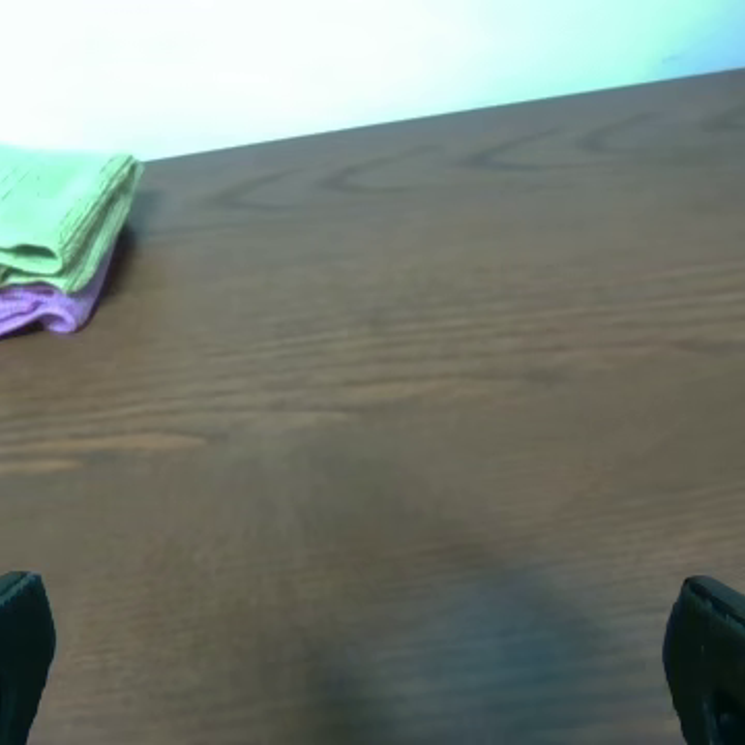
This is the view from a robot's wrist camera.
### Looking at the image, how far left or right of the fingertips is the cloth at (1, 216)? Reply in plain English.
The left/right displacement of the cloth at (1, 216) relative to the tool tip is 20.7 cm left.

### How far should I advance the hand so its fingertips are level with the cloth at (1, 216)? Reply in plain English.
Along where the gripper points, the separation between its tips and the cloth at (1, 216) is 32.1 cm.

